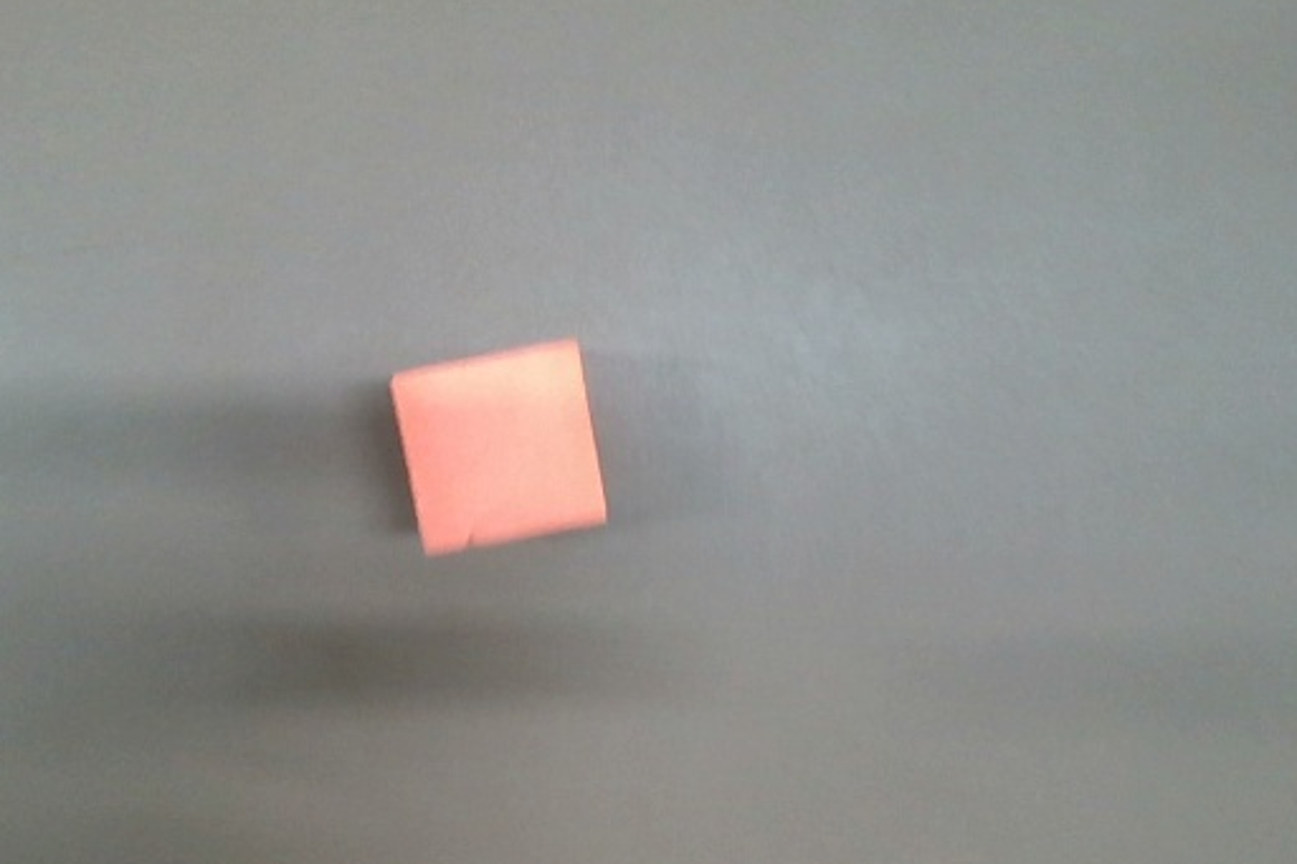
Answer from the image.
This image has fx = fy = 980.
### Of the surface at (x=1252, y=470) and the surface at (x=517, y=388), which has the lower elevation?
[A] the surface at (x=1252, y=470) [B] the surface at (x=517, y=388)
A

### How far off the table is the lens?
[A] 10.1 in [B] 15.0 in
B

